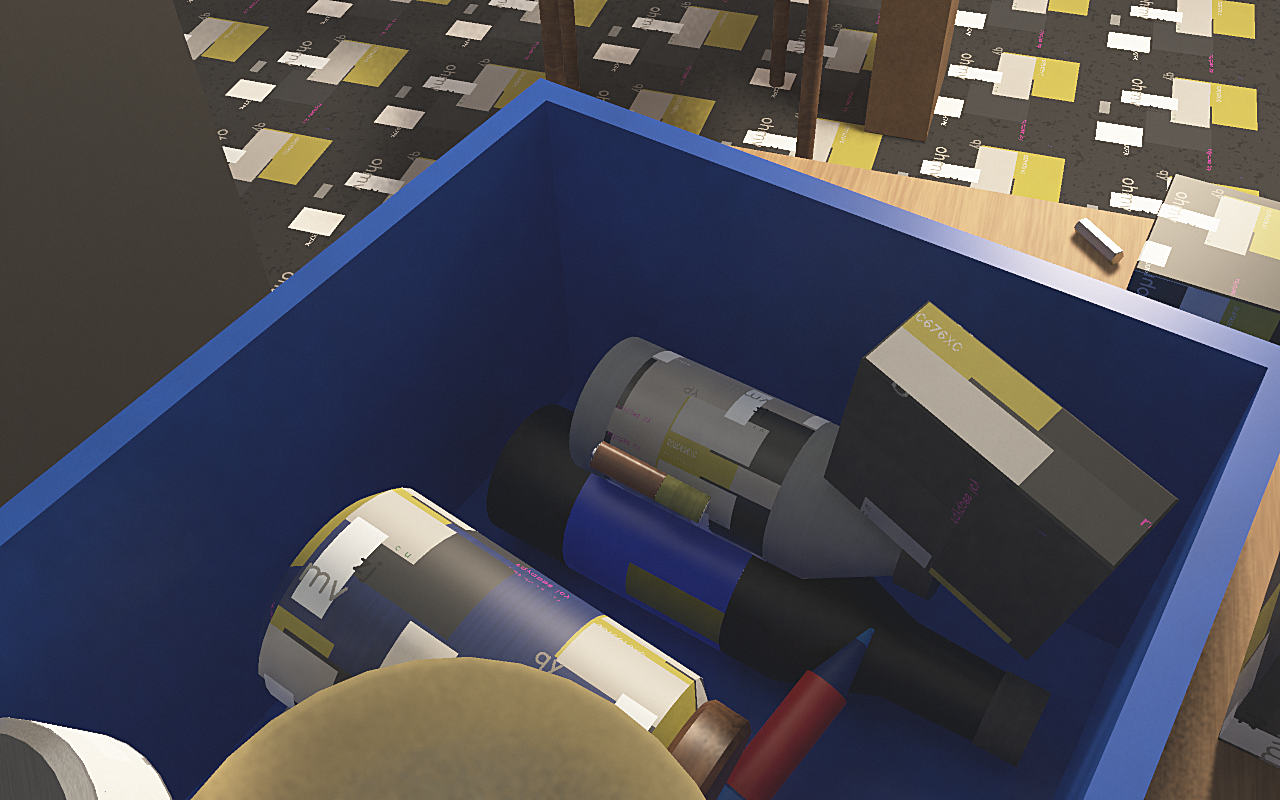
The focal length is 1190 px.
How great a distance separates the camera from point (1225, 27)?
2.302m

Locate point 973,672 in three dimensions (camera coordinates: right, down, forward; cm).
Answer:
(12.2, 10.0, 43.4)

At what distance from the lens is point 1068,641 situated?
0.492 meters

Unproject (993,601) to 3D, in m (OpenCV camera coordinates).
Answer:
(0.109, 0.062, 0.367)

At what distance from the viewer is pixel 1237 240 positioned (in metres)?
0.461

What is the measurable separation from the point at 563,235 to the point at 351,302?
12.9cm

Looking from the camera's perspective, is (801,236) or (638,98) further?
(638,98)

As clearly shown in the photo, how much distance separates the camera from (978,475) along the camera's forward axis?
32.8 cm

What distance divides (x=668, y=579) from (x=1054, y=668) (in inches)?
6.45

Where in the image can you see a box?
[987, 479]

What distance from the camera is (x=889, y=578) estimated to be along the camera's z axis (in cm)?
51.5

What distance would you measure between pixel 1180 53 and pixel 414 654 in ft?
7.608

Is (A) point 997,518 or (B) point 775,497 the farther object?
(B) point 775,497

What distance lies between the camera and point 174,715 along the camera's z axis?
0.429m

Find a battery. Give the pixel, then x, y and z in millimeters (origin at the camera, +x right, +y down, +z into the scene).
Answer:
(649,481), at (3, 29, 418)

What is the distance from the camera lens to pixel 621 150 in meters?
0.467

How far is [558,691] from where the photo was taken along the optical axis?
306mm

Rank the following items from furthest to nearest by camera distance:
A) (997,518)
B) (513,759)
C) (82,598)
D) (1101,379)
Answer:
1. (1101,379)
2. (82,598)
3. (997,518)
4. (513,759)

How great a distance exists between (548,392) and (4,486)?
0.410m
